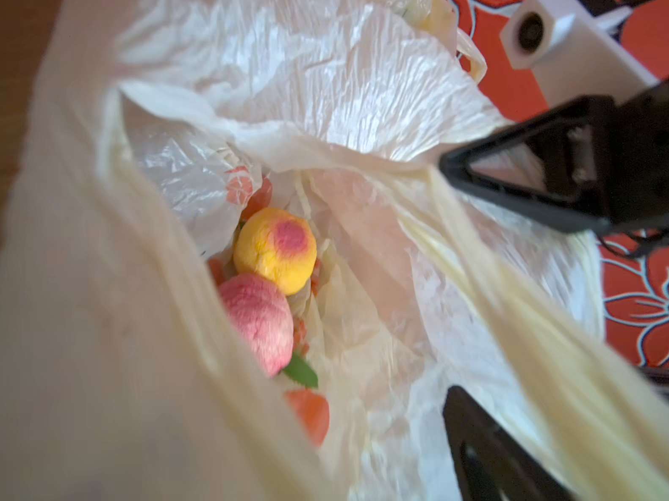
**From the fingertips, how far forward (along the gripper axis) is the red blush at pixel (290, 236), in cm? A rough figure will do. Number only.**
13

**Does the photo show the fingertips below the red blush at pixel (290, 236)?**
yes

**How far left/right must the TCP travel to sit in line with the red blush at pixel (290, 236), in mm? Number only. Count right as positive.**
-24

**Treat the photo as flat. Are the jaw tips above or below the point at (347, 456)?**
above

